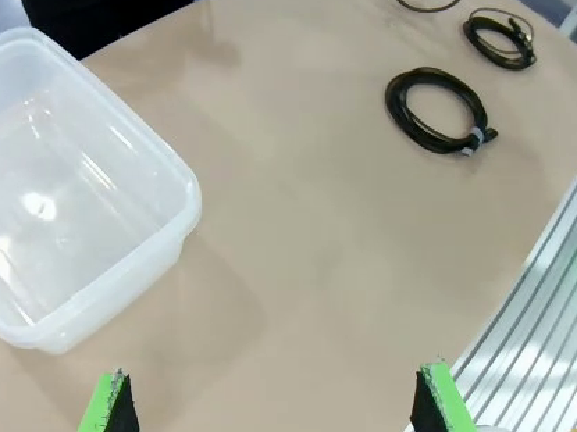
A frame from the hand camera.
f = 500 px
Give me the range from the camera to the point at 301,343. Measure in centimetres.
The point at 301,343 sits about 47.9 centimetres away.
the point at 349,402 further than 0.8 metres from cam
no
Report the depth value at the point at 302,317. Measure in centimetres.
That's 49.4 centimetres.
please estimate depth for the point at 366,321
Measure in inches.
The depth is 19.9 inches.
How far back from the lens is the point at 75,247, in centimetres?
48.0 centimetres or so.
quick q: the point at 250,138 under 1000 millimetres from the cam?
yes
